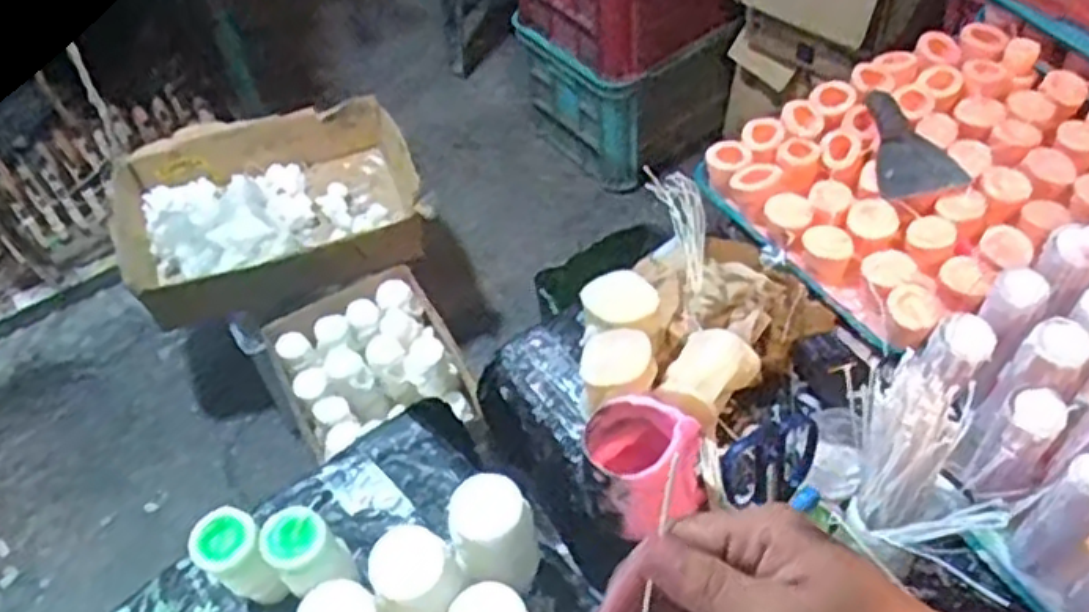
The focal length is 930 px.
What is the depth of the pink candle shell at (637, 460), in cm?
77.5
